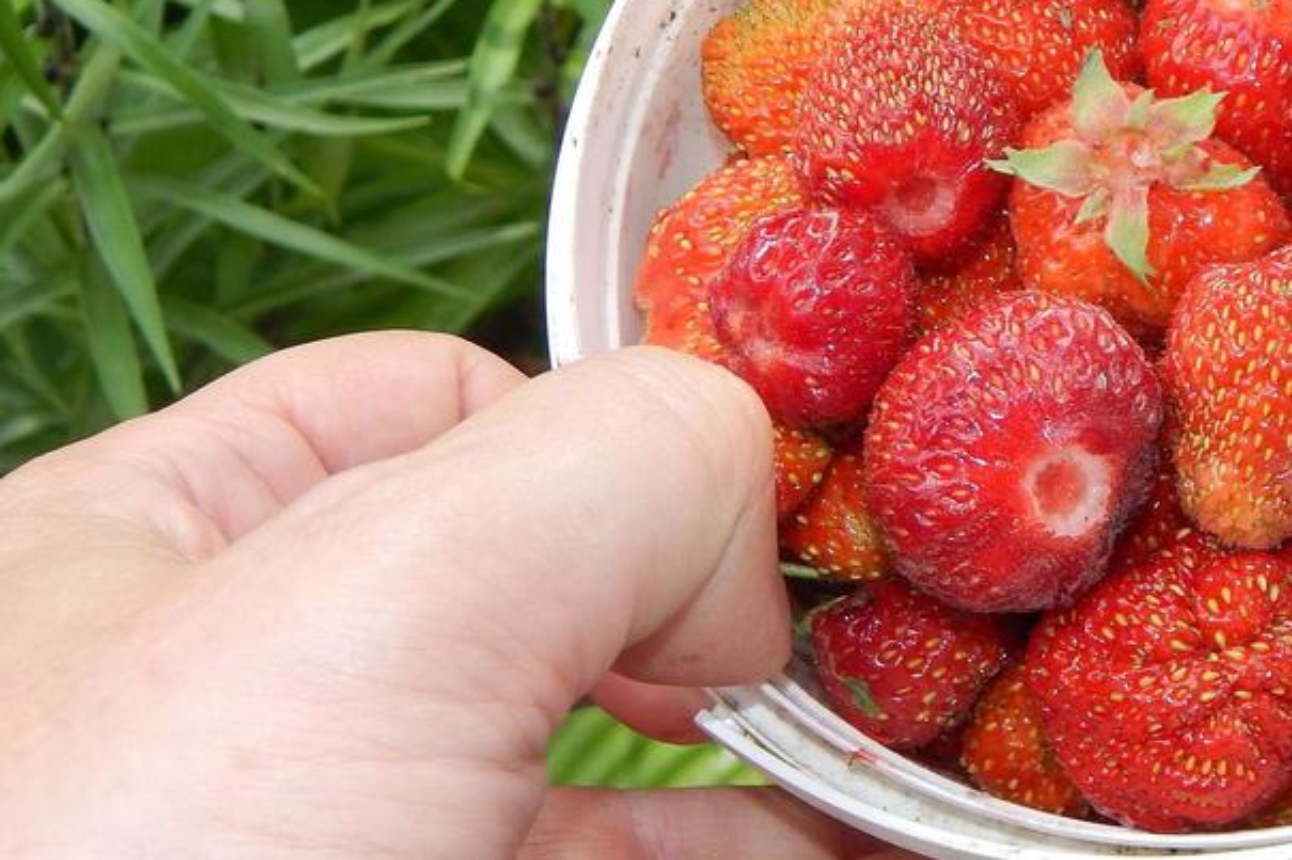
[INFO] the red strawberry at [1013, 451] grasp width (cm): 3
